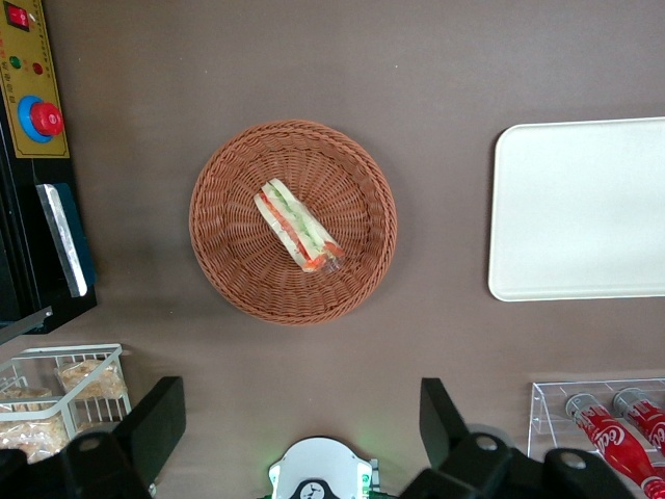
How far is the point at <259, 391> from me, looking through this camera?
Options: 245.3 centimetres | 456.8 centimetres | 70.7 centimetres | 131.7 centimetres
70.7 centimetres
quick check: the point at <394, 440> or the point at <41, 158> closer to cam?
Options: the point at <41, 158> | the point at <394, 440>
the point at <41, 158>
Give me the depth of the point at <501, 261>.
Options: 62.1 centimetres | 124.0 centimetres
62.1 centimetres
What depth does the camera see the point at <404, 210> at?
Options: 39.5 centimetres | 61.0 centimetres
61.0 centimetres
